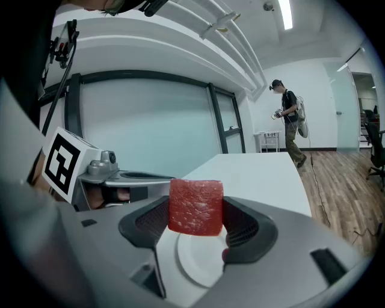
front-most of pixel <184, 222>, pixel <155, 146>: pixel <184, 222>
front-most of pixel <120, 117>, pixel <244, 87>: pixel <120, 117>
front-most of pixel <274, 128>, pixel <185, 219>: pixel <185, 219>
line length pixel <184, 222> to pixel <274, 128>: 3243 mm
camera depth of pixel <200, 173>: 573 mm
straight-line distance pixel <155, 146> to pixel <244, 87>: 2357 mm
distance between pixel <185, 219> and pixel <200, 173>: 487 mm
